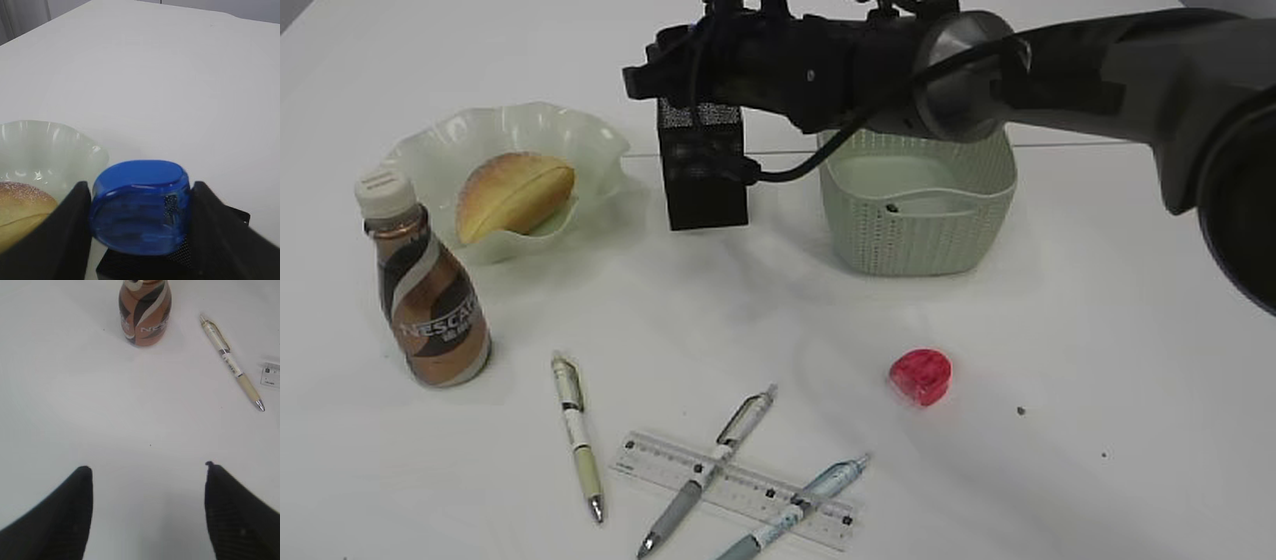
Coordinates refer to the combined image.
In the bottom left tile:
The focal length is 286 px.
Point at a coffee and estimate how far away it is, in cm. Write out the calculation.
Location: (144, 311)
Opposite edges: (119, 313), (169, 313)
Span in pixels = 169 - 119 = 50 px
Physical span ≈ 5.3 cm
Depth = focal length × physical span / span in pixels = 286 × 5.3 / 50 = 30.3 cm
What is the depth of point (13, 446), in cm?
35.8
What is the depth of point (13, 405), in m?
0.363
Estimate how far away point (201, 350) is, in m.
0.379
